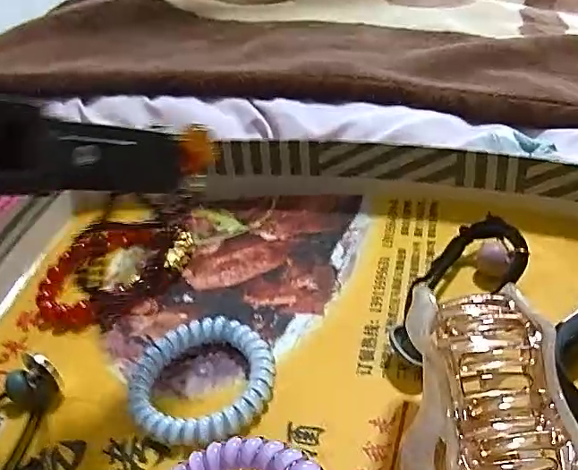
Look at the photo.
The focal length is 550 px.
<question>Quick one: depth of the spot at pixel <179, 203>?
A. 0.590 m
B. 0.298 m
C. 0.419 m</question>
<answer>B</answer>
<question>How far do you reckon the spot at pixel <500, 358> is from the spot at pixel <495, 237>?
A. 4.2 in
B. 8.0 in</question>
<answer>A</answer>
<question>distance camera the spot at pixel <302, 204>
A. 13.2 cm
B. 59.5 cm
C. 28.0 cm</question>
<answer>C</answer>
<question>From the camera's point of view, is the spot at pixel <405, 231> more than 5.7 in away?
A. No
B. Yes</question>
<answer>B</answer>
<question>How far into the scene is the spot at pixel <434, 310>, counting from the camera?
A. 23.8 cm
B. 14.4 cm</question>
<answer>B</answer>
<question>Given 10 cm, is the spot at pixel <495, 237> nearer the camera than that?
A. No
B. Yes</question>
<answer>A</answer>
